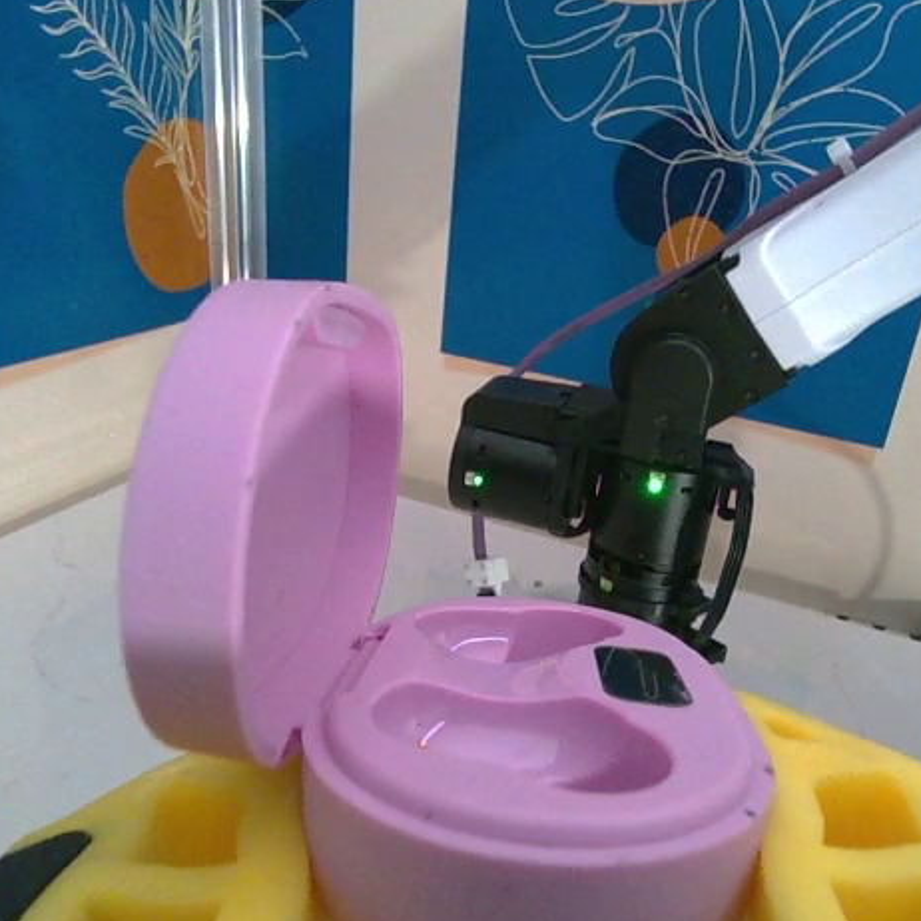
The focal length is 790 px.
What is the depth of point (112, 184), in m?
0.676
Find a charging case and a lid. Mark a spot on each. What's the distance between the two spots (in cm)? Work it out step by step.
Charging case: at (545, 806), depth ≈ 5.9 cm
Lid: at (220, 640), depth ≈ 6.1 cm
Gap across the image ≈ 2.8 cm
Depth gap = 6.1 − 5.9 = 0.2 cm
Straight-line distance = √(gap across the image² + depth gap²) = √(2.8² + 0.2²) = 2.8 cm
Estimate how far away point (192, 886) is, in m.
0.061
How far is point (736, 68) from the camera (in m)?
0.614
